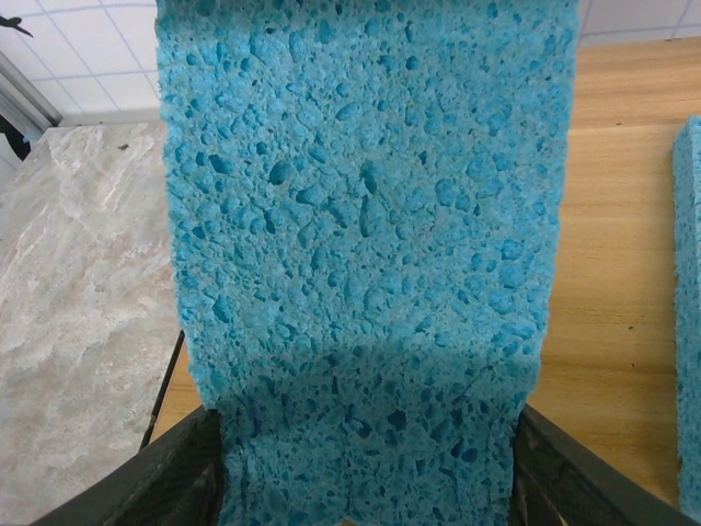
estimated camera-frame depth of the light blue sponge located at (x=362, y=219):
0.076 meters
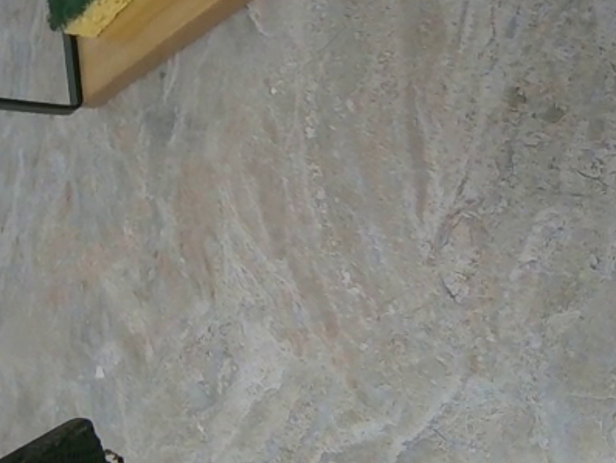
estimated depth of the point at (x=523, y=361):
0.176 meters
